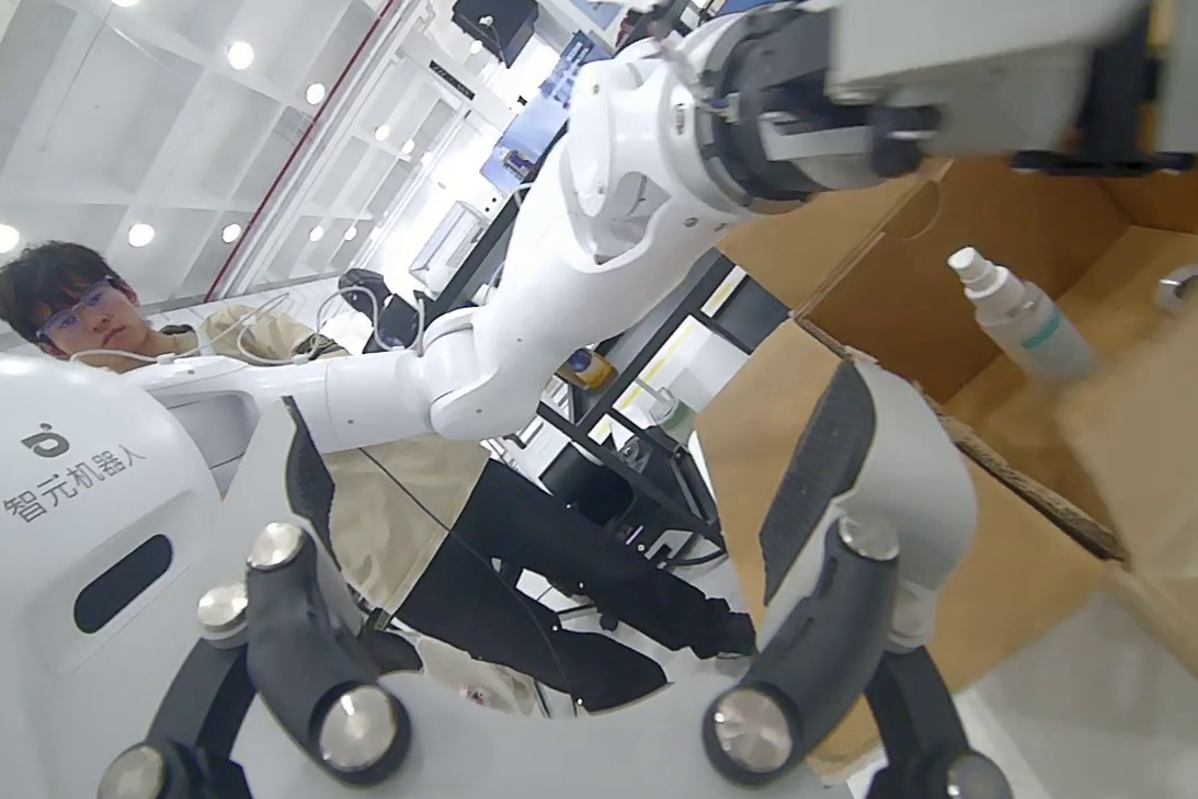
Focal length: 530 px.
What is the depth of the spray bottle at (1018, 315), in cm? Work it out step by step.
True span ≈ 4.3 cm
Edges: (993, 340), (1044, 291)
Span in the image = √((1044 - 993)² + (340 - 291)²) = 71 px
Depth = focal length · true span / span in the image = 530 · 4.3 / 71 = 32.1 cm
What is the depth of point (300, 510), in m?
0.091
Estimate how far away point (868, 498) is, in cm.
7.6
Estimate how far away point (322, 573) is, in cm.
7.9
